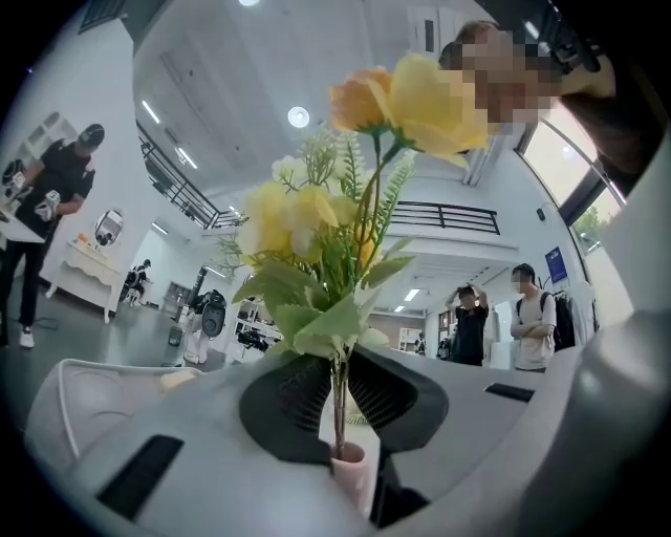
distance from camera to the spot at pixel 281,144?
[a] 707 centimeters
[b] 362 centimeters
=> b
Compute the depth difference, the spot at pixel 234,196 minus the spot at pixel 242,164.
[a] 44 centimeters
[b] 71 centimeters
=> b
Tell me whether the spot at pixel 440,219 is closer to the camera than the spot at pixel 262,160.
[a] Yes
[b] No
=> a
What's the z-distance of the spot at pixel 254,352 from the camera?
[a] 801 centimeters
[b] 232 centimeters
[c] 431 centimeters
=> b
Find the distance between the spot at pixel 281,144 and the spot at pixel 242,164.
[a] 734 centimeters
[b] 1597 centimeters
[c] 337 centimeters
[d] 155 centimeters
=> d
